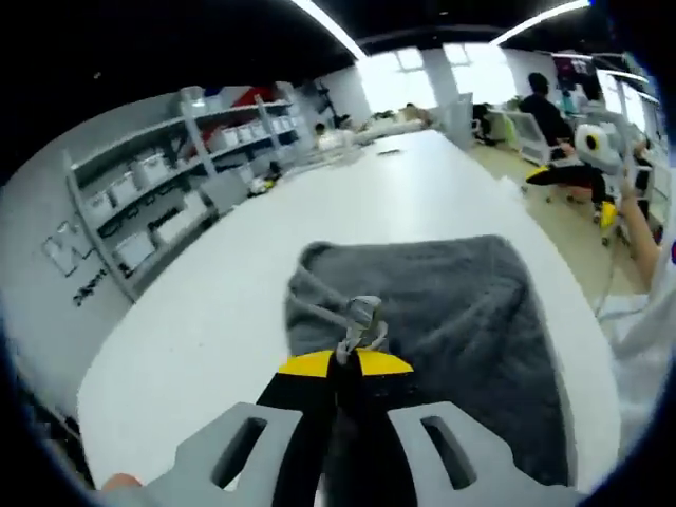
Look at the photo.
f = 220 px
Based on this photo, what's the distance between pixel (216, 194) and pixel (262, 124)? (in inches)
77.3 inches
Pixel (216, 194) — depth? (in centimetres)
I'd estimate 187.5 centimetres.
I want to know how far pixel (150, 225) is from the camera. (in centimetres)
Depth: 183.5 centimetres.
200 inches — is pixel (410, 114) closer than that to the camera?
Yes
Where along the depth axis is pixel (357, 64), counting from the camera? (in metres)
About 4.314 metres.
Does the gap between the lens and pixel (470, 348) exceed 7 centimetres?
Yes
